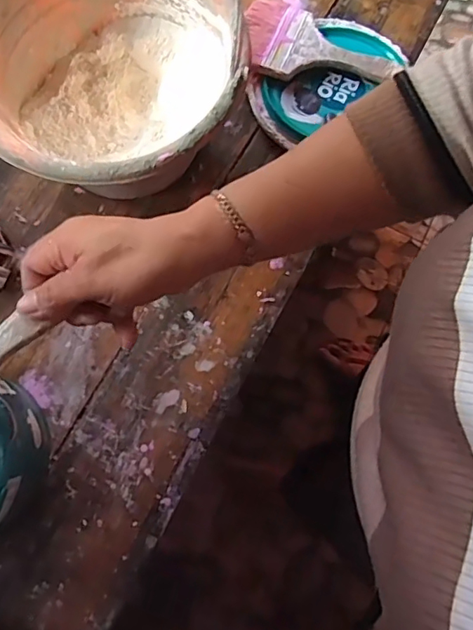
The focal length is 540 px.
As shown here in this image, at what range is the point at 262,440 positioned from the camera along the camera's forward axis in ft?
3.869

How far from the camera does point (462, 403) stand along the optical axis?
25.9 cm

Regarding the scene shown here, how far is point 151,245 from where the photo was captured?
0.320 m

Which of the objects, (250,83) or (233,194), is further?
(250,83)

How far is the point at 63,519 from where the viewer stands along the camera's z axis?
50.3 centimetres

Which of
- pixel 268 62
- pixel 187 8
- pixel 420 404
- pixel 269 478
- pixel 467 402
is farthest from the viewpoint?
pixel 269 478

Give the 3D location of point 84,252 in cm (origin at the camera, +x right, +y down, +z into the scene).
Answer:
(-9.3, -3.9, 31.9)

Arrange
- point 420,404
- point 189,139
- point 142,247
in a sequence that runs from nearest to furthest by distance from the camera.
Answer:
1. point 420,404
2. point 142,247
3. point 189,139

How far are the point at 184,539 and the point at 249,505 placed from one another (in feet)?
0.460

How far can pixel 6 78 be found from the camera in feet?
1.507

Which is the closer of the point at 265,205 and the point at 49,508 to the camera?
the point at 265,205

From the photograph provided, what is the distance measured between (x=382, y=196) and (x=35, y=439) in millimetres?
344

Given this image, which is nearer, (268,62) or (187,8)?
(187,8)

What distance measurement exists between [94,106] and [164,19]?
11.4 cm

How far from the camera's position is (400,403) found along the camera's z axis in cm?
30.1

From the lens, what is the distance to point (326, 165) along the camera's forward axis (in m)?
0.318

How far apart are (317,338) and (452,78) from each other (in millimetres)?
932

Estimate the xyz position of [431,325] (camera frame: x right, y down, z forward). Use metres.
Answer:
(0.098, 0.003, 0.282)

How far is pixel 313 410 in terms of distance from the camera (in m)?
1.190

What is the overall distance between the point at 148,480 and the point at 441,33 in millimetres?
1387

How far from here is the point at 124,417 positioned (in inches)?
20.45

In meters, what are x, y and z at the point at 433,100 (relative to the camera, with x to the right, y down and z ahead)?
(0.116, -0.128, 0.308)

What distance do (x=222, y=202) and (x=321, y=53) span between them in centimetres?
32.1
